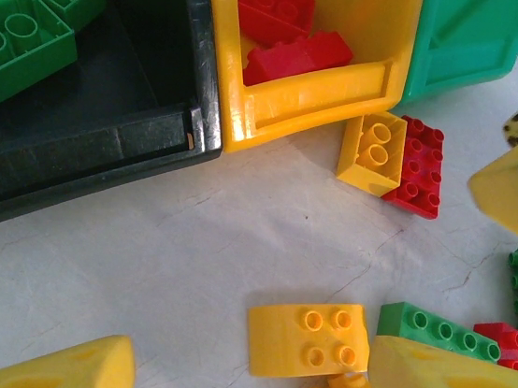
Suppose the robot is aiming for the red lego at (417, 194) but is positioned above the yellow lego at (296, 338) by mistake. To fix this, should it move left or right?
right
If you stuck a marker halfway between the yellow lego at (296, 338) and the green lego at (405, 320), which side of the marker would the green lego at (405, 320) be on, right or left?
right
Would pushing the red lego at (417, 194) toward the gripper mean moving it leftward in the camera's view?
yes
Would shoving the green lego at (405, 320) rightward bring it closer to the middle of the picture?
no
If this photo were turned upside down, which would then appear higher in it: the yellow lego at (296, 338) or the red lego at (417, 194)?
the yellow lego
